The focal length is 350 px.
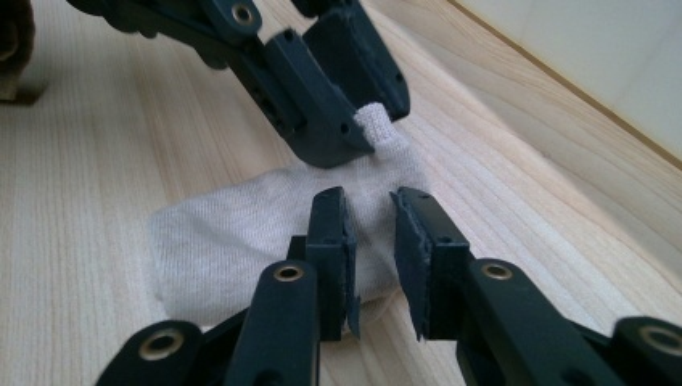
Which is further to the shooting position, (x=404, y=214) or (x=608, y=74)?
(x=608, y=74)

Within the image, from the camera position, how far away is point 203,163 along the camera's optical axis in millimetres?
158

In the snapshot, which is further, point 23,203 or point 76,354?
point 23,203

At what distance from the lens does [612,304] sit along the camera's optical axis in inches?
4.46

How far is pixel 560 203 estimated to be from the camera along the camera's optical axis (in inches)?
5.33

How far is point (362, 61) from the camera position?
0.110 m

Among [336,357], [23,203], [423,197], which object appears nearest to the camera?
[423,197]

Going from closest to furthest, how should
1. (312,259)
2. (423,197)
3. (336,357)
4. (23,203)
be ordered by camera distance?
(312,259) < (423,197) < (336,357) < (23,203)

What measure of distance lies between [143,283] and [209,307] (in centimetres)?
4.8

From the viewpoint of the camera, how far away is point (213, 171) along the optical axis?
155 millimetres

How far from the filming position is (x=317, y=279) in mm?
65

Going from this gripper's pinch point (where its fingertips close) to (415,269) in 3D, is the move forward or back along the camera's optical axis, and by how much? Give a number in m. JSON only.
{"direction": "back", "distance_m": 0.039}

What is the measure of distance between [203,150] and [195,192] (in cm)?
2.4

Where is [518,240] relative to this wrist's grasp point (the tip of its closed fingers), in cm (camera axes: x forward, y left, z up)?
(1.5, -5.7, -1.1)

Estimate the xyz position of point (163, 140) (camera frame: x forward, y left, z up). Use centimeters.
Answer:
(16.8, 8.5, 2.5)

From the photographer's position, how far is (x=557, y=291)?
11.7 cm

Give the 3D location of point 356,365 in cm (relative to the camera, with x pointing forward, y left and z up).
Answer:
(10.8, -0.5, -5.4)

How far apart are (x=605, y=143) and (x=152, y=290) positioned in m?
0.193

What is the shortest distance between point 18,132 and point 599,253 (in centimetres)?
26.8

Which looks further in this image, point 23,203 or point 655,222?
point 23,203

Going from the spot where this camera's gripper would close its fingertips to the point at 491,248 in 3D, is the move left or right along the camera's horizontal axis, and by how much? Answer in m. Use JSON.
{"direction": "right", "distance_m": 0.046}

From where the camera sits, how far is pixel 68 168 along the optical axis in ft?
0.532

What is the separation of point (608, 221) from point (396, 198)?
0.314 feet

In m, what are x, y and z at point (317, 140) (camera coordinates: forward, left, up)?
(0.095, 0.006, 0.014)

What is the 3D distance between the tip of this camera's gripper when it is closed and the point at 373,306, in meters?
0.031

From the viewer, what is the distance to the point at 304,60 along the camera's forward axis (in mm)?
95
